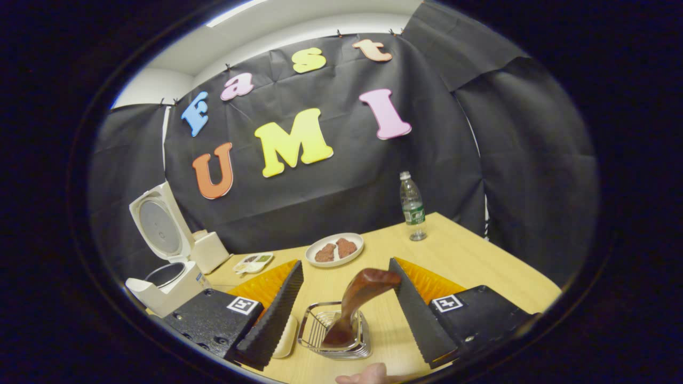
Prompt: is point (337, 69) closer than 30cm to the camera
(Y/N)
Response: N

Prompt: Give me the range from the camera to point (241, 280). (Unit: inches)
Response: I'd say 18in.

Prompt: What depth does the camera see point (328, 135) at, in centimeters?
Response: Close to 74cm.

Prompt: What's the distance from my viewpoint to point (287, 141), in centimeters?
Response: I'd estimate 75cm.

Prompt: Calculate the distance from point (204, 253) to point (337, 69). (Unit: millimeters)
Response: I'd say 1246mm.

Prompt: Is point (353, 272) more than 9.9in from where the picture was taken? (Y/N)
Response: Y

